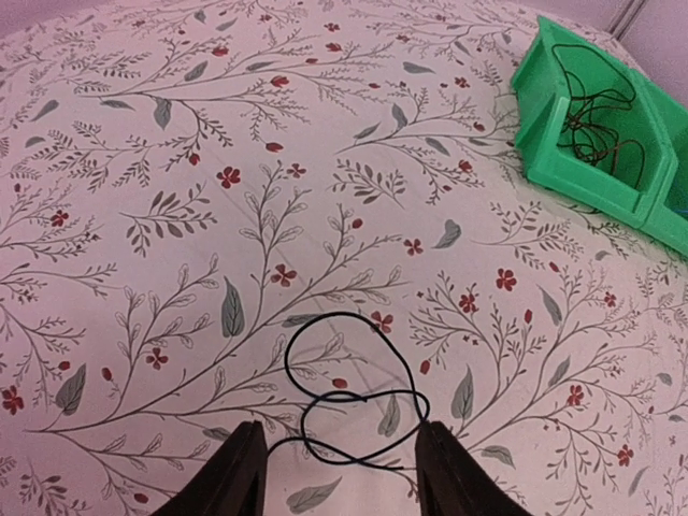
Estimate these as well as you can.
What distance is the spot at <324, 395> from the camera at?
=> Depth: 0.185 m.
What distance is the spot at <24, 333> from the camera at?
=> Depth: 0.168 m.
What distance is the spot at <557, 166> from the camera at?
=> Depth: 0.231 m.
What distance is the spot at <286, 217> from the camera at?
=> Depth: 0.226 m.
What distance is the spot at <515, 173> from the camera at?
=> Depth: 0.272 m.
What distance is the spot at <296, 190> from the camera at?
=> Depth: 0.236 m.
